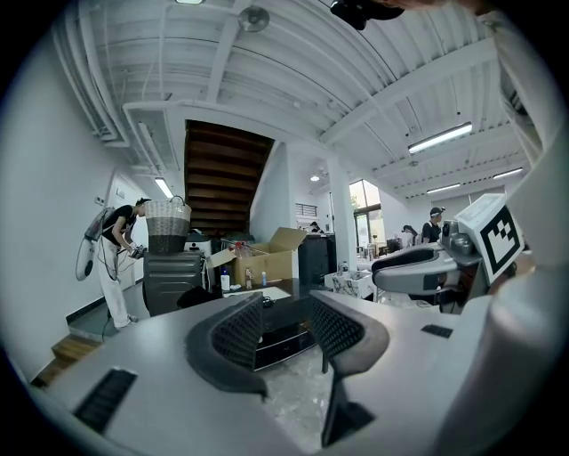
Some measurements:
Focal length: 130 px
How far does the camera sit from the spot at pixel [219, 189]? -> Roughly 2.28m
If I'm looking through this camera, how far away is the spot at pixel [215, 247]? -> Roughly 2.60m
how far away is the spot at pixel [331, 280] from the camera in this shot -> Roughly 1.45m
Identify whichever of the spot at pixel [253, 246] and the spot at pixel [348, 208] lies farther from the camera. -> The spot at pixel [348, 208]
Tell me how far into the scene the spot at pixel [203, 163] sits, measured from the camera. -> Roughly 1.78m
